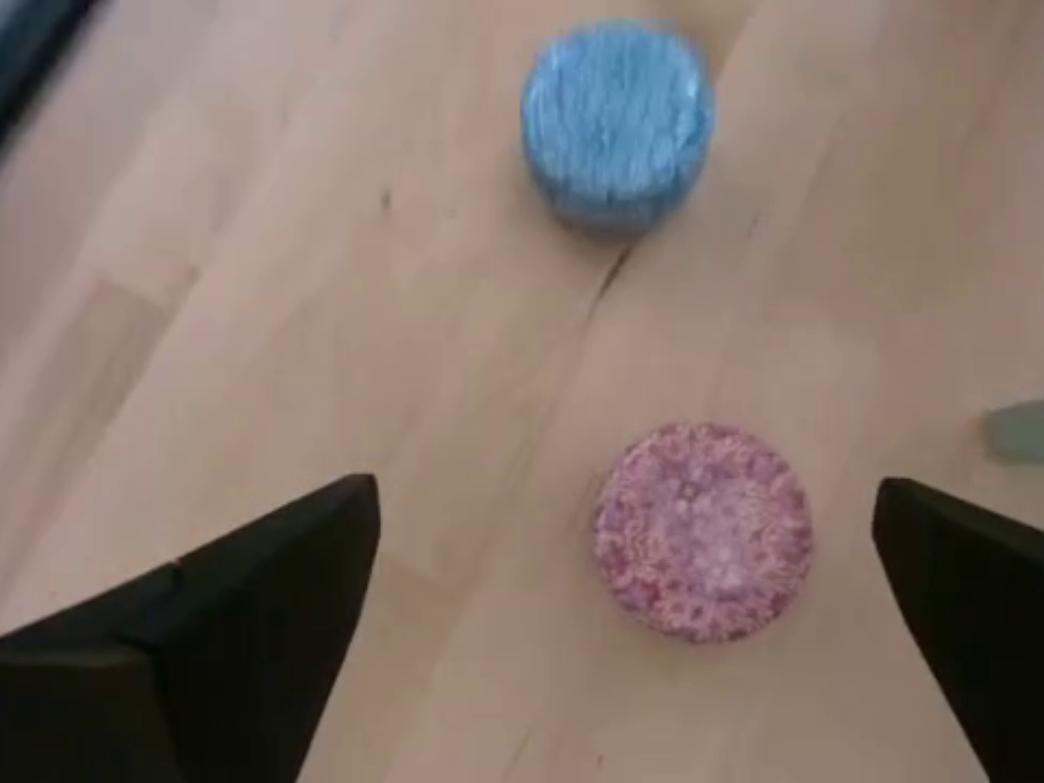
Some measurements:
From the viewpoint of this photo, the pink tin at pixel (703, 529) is 19.8cm away.
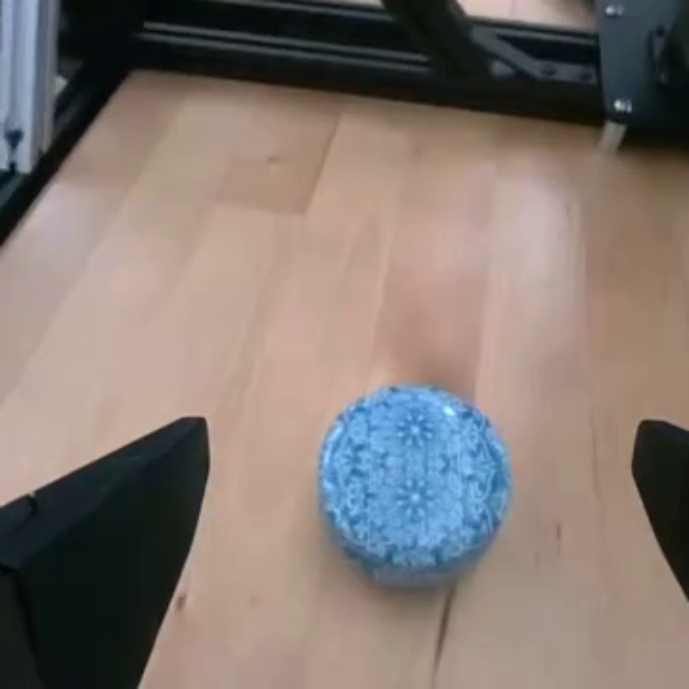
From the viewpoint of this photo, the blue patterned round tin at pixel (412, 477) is 19.3cm away.
